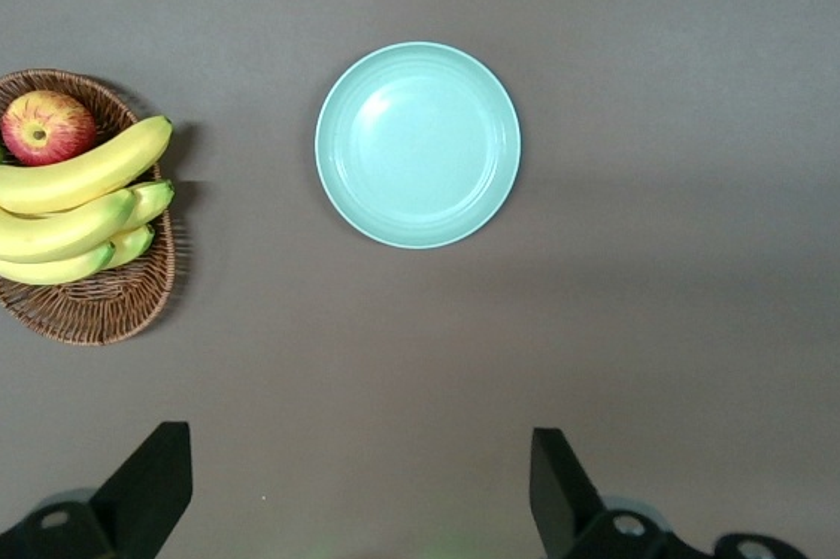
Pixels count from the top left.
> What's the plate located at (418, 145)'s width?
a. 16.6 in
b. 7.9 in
b
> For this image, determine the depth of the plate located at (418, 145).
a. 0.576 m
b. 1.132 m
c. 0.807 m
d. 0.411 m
a
